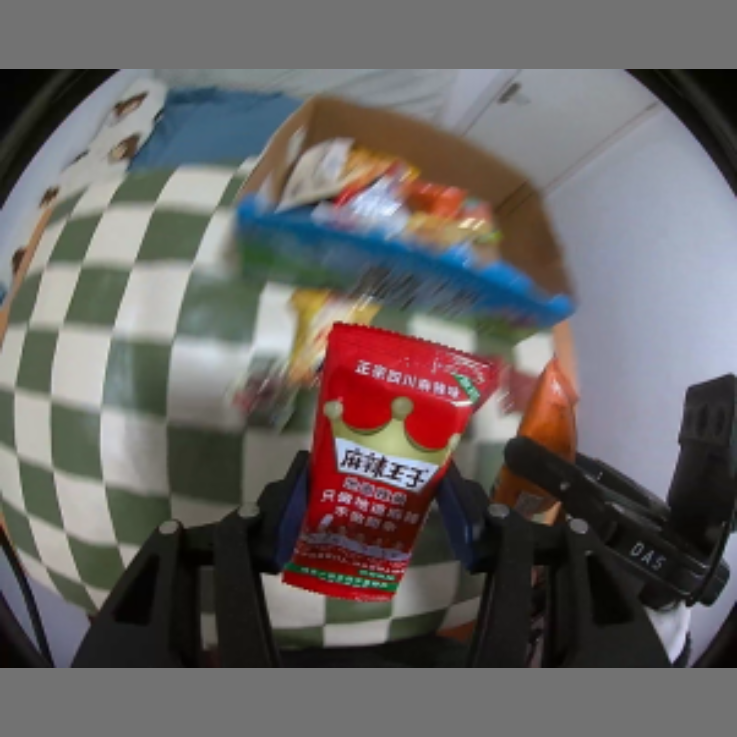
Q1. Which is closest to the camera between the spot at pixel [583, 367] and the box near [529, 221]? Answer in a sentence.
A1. Of the spot at pixel [583, 367] and the box near [529, 221], the one in front from the camera's view is the box near [529, 221].

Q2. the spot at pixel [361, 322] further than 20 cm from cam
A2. yes

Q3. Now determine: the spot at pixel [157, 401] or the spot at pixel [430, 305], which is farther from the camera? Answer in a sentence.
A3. Of the two, the spot at pixel [157, 401] and the spot at pixel [430, 305], the farther is the spot at pixel [430, 305].

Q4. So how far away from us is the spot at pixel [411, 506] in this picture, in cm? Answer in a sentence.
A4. Measured from the camera, the spot at pixel [411, 506] is 10.1 cm away.

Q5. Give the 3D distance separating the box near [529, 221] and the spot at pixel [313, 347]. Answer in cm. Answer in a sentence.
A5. A string stretched from the box near [529, 221] to the spot at pixel [313, 347] would measure 35.8 cm.

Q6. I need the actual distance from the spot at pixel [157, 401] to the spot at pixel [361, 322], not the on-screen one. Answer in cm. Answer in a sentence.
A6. The direct distance between the spot at pixel [157, 401] and the spot at pixel [361, 322] works out to 21.8 cm.

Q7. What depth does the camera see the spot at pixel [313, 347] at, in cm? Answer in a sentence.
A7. The spot at pixel [313, 347] has a depth from the camera of 26.4 cm.

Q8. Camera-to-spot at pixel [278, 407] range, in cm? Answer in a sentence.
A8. In camera coordinates, the spot at pixel [278, 407] has a depth of 25.2 cm.

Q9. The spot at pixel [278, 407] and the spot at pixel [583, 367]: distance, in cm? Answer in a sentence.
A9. In the real scene, the spot at pixel [278, 407] and the spot at pixel [583, 367] are separated by 182.5 cm, point to point.

